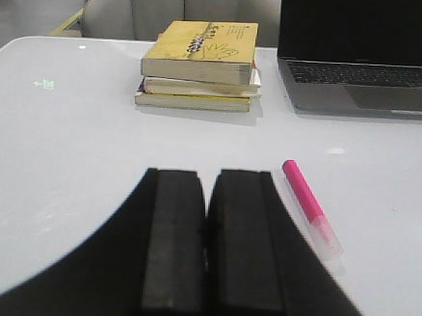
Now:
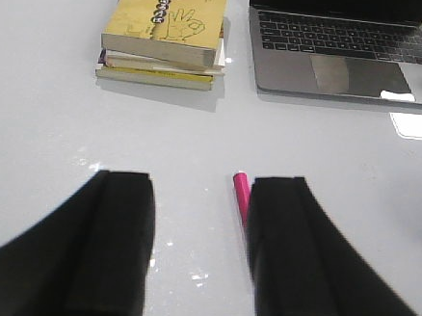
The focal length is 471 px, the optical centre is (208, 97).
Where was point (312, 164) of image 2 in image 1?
[365, 161]
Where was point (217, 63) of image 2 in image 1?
[253, 82]
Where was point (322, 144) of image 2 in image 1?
[372, 147]
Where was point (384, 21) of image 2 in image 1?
[412, 65]
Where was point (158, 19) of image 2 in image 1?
[193, 50]
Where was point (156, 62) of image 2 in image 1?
[194, 85]
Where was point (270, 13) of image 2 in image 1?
[298, 61]
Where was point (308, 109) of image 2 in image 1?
[351, 123]
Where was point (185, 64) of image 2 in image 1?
[222, 84]
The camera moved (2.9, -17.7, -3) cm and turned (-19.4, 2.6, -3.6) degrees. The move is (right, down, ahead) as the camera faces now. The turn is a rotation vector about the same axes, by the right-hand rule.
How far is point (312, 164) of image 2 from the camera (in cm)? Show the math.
Match in image 1: (365, 161)
Lens distortion: small
Corrected for the turn = (365, 161) rotated by (19.4, -2.6, 3.6) degrees = (343, 9)
Disparity in y = 9 - 164 = -155 px
Pixels from centre = 9 - 97 = -88 px
Depth = (focal length * move down - pixels from centre * move ahead) / disparity = (471 * (-17.7) - (-88) * (-3)) / (-155) = (-8336.7 - 264) / (-155) = -8600.7 / (-155) = 55.5 cm
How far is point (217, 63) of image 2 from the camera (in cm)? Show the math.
Match in image 1: (253, 82)
Lens distortion: small
Corrected for the turn = (253, 82) rotated by (19.4, -2.6, 3.6) degrees = (240, -83)
Disparity in y = -83 - 63 = -146 px
Pixels from centre = -83 - 97 = -180 px
Depth = (focal length * move down - pixels from centre * move ahead) / disparity = (471 * (-17.7) - (-180) * (-3)) / (-146) = (-8336.7 - 540) / (-146) = -8876.7 / (-146) = 60.8 cm
